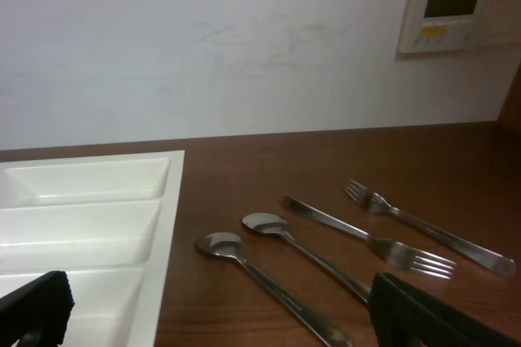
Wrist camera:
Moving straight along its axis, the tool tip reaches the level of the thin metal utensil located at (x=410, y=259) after 18.0 centimeters.
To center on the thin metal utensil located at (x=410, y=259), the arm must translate right.
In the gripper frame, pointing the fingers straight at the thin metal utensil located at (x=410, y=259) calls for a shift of 19.6 centimeters to the right and 14.1 centimeters down.
